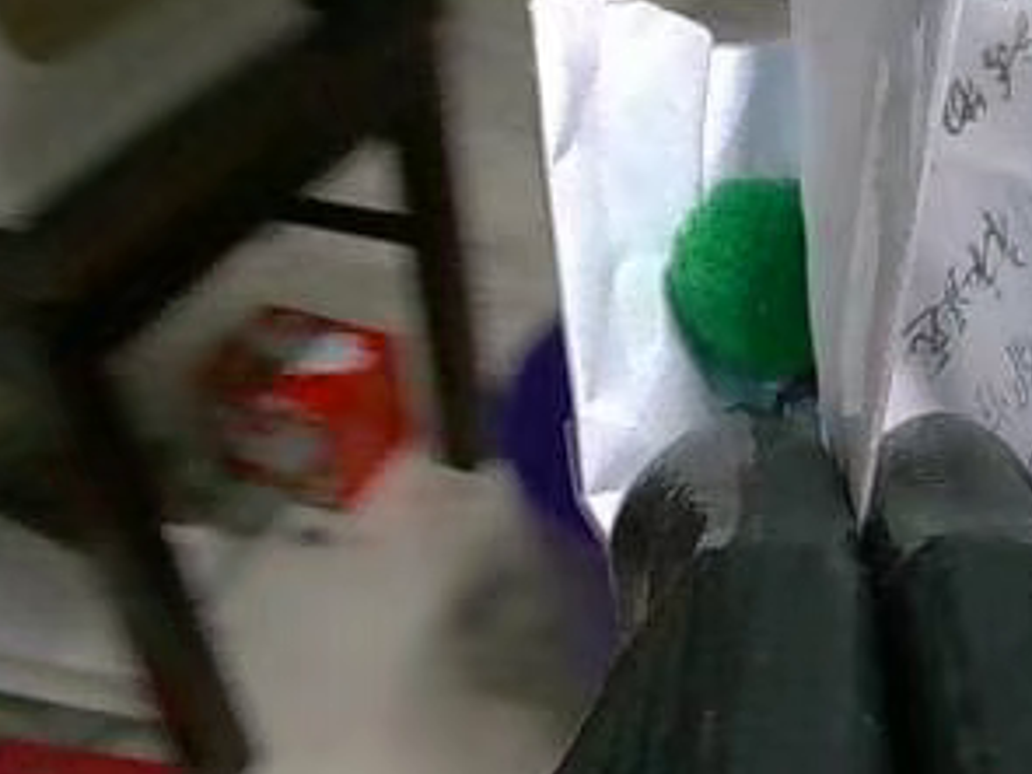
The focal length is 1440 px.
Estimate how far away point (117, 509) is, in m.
0.839
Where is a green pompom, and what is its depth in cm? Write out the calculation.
Pixel: (739, 246)
Edges: (729, 180), (744, 379)
Size in the image = √((744 − 729)² + (379 − 180)²) = 200 px
Real size ≈ 1.7 cm
Distance = focal length × real size / size in the image = 1440 × 1.7 / 200 = 12.2 cm
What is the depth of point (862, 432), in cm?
9.4
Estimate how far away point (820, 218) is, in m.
0.109
